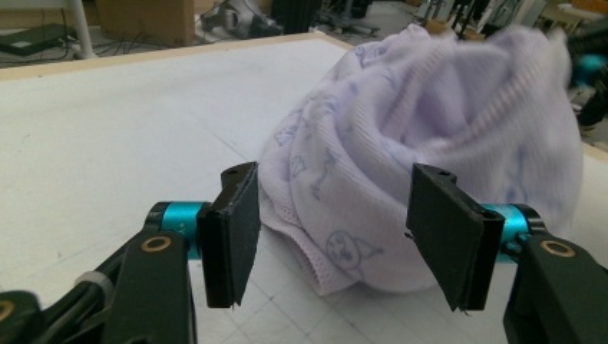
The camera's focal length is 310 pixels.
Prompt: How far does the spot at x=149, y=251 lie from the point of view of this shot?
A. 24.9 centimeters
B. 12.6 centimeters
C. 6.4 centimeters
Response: C

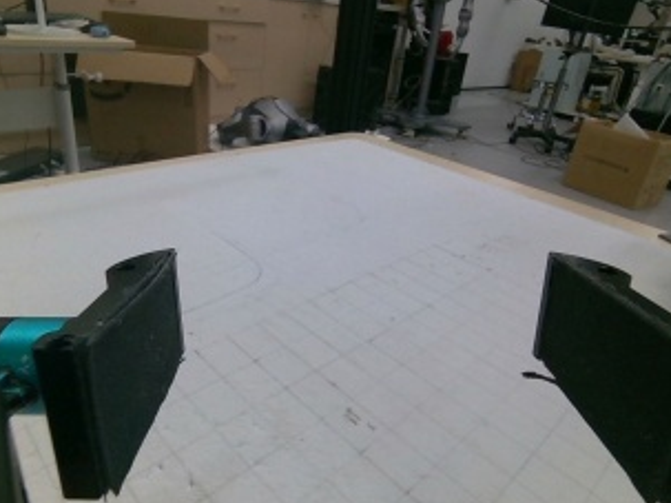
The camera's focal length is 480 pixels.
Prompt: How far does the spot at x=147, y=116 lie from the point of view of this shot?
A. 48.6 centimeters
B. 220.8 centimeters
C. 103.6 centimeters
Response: B

